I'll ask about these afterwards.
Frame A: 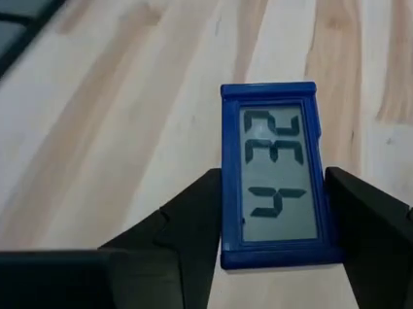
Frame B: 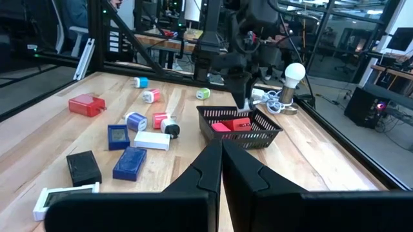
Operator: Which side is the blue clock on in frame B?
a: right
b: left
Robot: b
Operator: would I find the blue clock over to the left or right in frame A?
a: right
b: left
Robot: a
